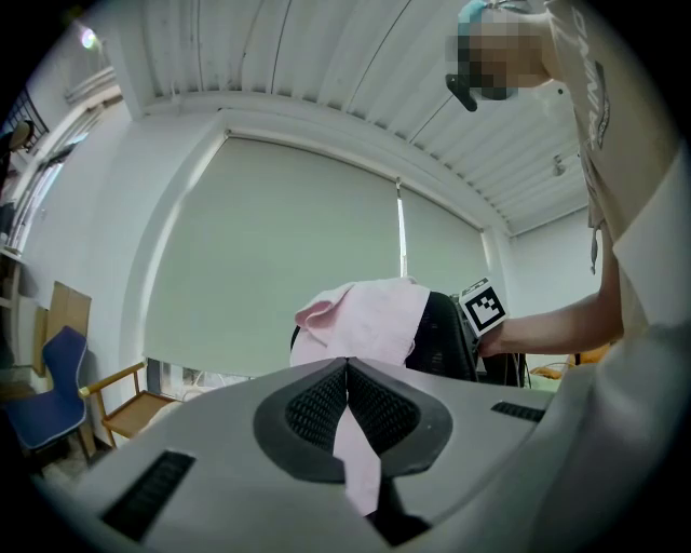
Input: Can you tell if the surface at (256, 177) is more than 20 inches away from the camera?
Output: yes
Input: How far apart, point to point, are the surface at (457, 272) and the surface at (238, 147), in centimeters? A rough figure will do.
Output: about 253 centimeters
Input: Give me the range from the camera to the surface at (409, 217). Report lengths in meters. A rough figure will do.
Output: about 1.54 meters
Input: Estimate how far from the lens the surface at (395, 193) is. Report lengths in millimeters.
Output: about 1557 millimeters
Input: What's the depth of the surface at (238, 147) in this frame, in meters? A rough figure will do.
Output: about 1.04 meters
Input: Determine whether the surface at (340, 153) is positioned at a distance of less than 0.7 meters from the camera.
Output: no
